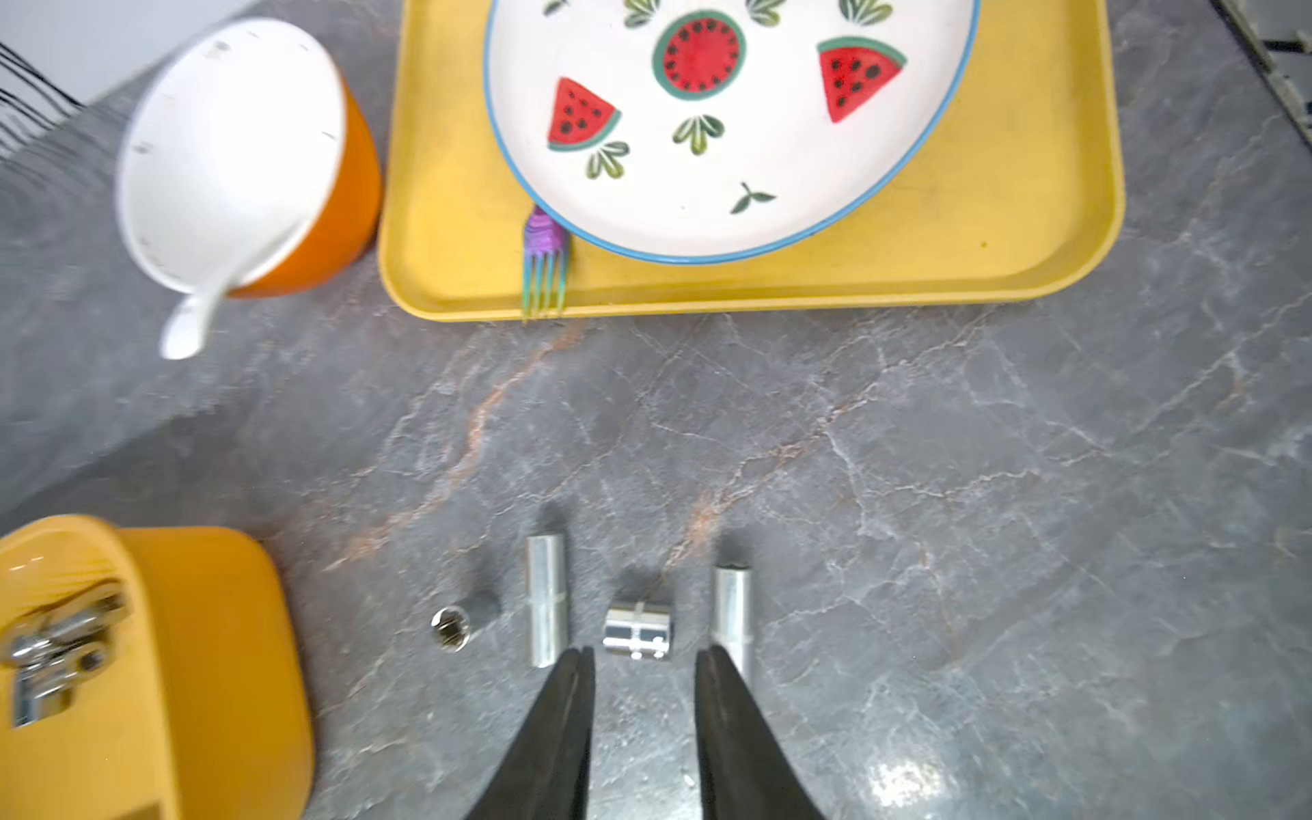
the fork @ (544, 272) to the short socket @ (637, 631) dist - 15.1 cm
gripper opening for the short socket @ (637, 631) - 2.6 cm
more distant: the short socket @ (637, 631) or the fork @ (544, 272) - the fork
